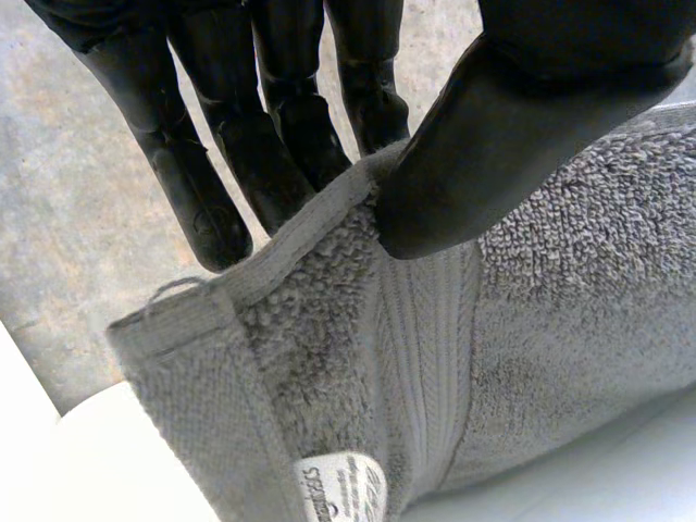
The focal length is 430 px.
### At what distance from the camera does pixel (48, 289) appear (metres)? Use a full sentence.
Seen from the camera, pixel (48, 289) lies at a depth of 0.608 m.

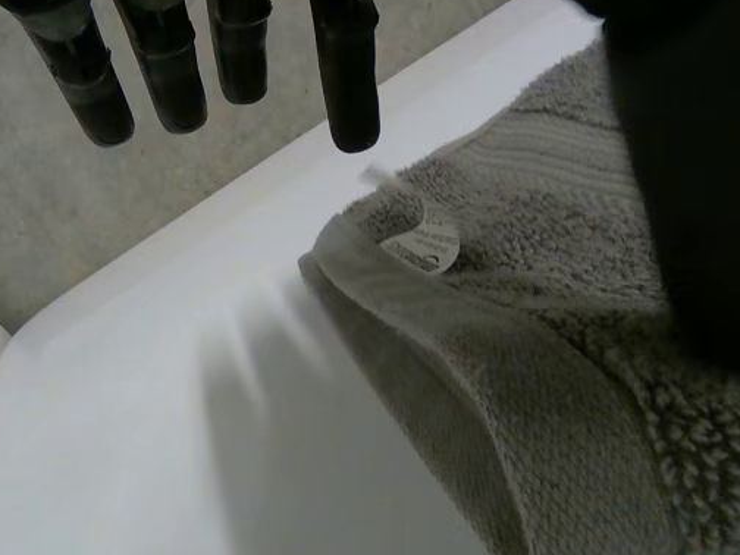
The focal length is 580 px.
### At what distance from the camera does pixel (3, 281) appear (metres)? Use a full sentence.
Seen from the camera, pixel (3, 281) lies at a depth of 0.525 m.

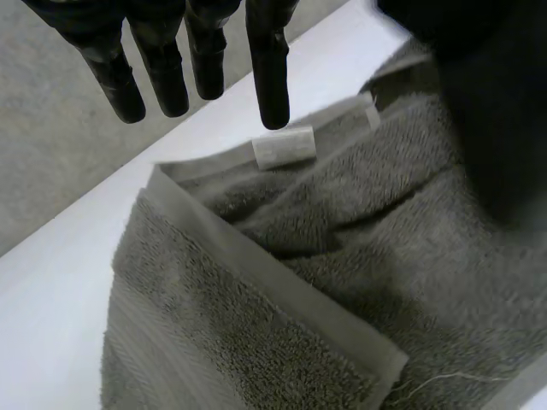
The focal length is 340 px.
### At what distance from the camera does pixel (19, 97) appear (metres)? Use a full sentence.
Seen from the camera, pixel (19, 97) lies at a depth of 0.506 m.

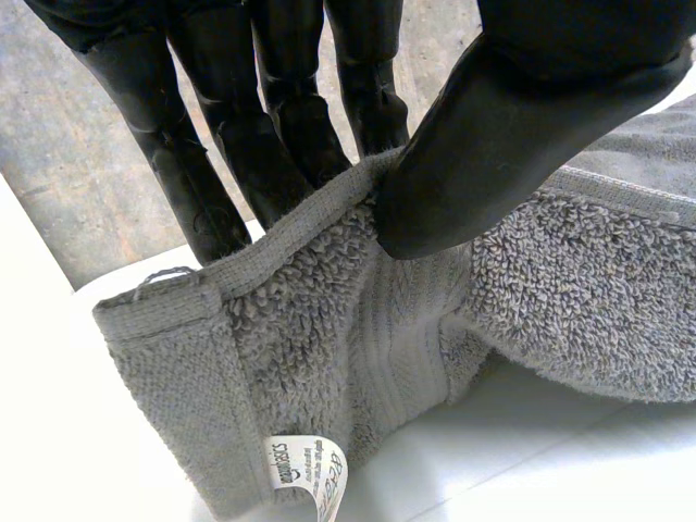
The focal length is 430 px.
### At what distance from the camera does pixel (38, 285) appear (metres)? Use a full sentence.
Seen from the camera, pixel (38, 285) lies at a depth of 0.511 m.

